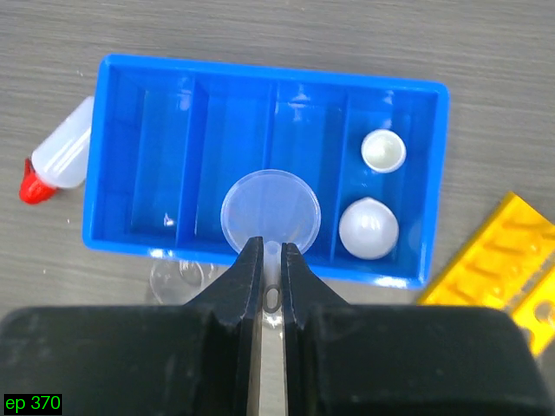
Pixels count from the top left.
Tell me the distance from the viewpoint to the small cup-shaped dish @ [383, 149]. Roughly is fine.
15 in.
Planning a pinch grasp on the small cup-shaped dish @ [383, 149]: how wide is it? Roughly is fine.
2 in.
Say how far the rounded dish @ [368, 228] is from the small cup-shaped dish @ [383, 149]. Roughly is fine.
3 in.
